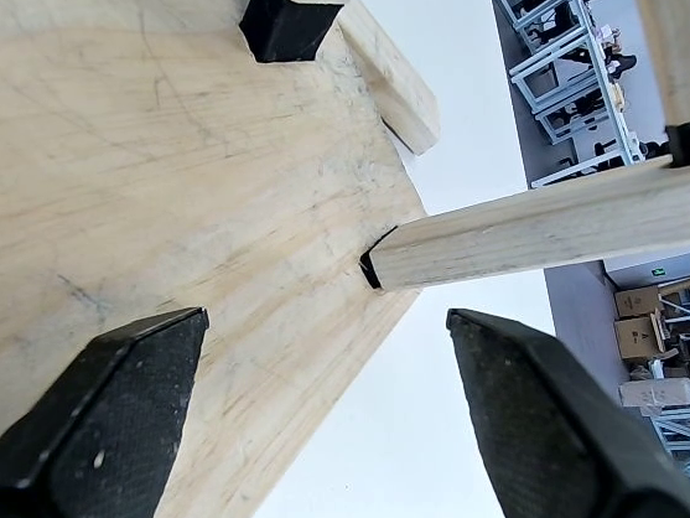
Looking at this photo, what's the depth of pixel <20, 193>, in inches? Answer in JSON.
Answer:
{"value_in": 3}
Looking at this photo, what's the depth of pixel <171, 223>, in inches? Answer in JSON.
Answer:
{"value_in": 4}
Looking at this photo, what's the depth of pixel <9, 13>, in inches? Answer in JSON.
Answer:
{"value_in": 4}
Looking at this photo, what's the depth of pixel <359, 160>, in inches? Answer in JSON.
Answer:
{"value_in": 7}
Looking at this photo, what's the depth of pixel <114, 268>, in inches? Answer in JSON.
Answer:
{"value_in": 4}
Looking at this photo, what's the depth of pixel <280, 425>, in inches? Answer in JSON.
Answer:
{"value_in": 5}
